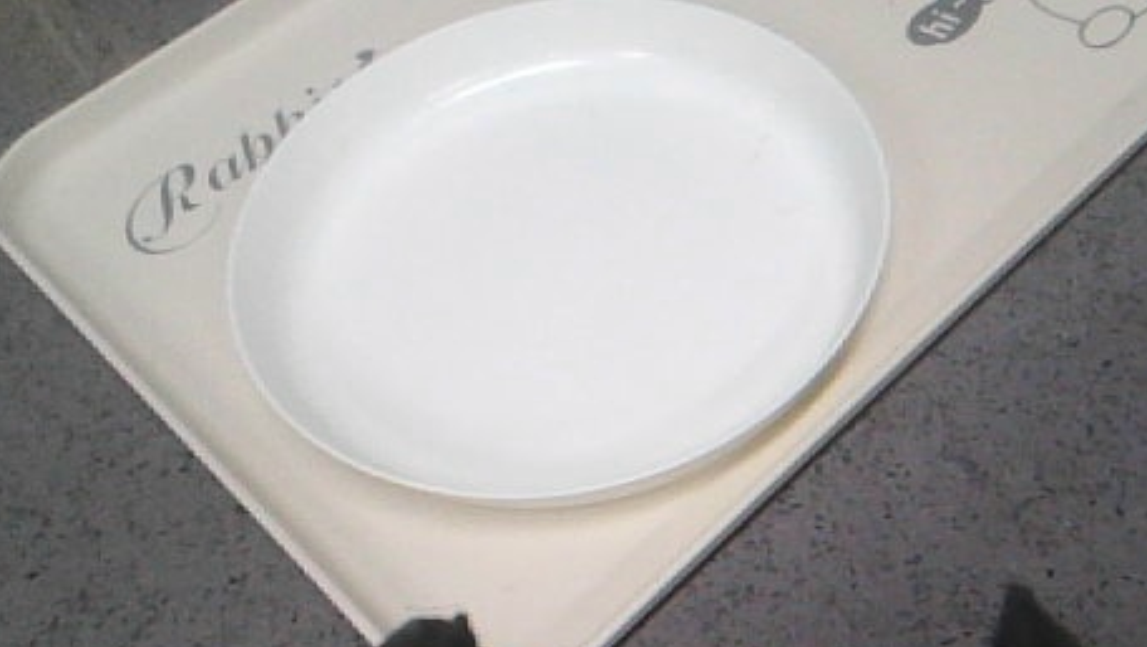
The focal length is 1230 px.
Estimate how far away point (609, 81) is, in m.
0.394
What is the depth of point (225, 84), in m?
0.417
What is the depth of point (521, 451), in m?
0.323
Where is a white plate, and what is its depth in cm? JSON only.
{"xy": [564, 247], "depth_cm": 36.1}
